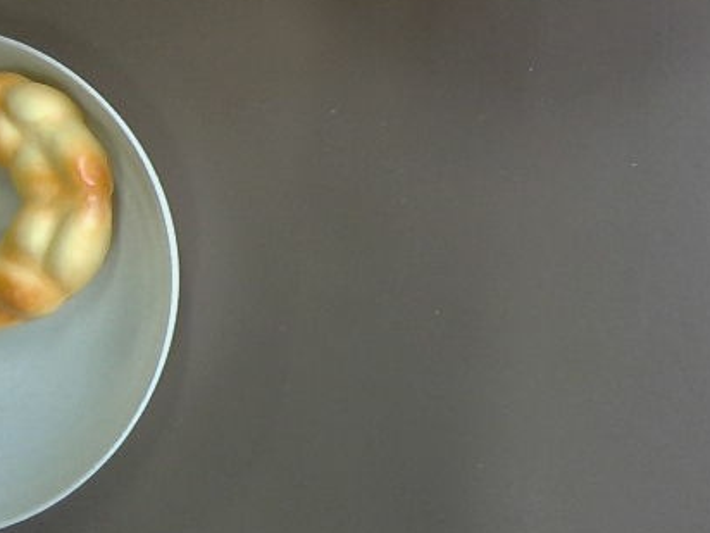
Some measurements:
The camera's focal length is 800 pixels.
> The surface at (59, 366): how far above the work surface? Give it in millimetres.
0 millimetres
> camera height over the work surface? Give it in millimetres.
328 millimetres
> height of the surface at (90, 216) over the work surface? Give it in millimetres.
17 millimetres
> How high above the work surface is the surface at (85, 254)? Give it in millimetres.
17 millimetres
